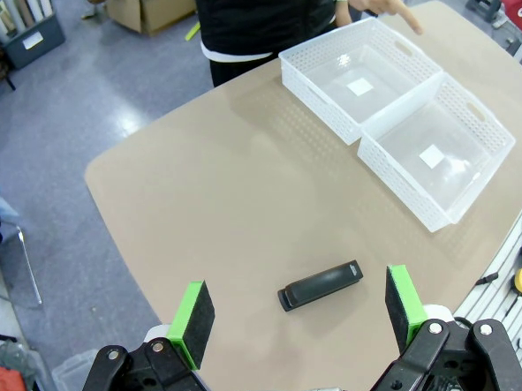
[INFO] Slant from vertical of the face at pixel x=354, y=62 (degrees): 88
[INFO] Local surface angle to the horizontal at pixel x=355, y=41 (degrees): 79
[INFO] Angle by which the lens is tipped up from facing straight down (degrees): 25
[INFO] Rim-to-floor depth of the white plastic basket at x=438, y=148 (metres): 0.071
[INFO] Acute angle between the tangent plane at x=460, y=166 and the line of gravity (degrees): 90
